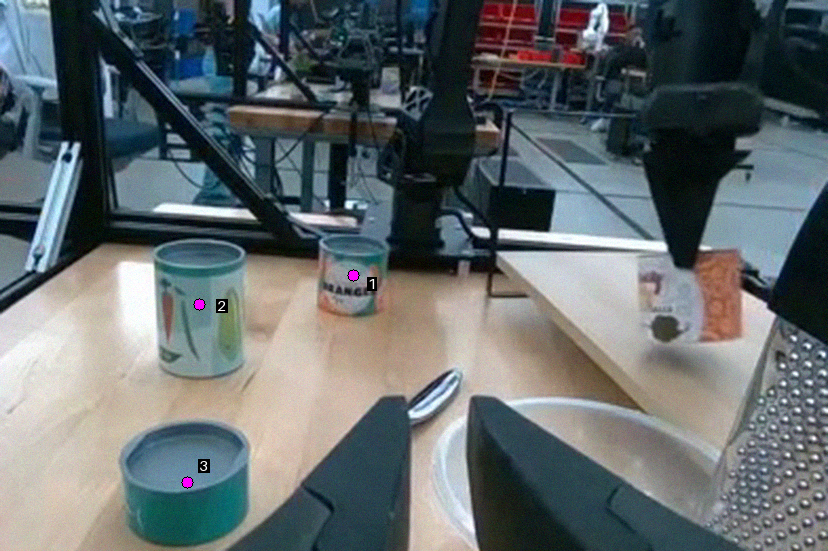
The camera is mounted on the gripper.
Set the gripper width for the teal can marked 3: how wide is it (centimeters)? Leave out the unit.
5.9

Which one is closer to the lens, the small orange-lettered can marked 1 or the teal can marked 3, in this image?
teal can

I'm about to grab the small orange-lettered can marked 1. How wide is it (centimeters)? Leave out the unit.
5.9

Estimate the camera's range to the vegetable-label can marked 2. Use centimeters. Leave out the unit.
47.1

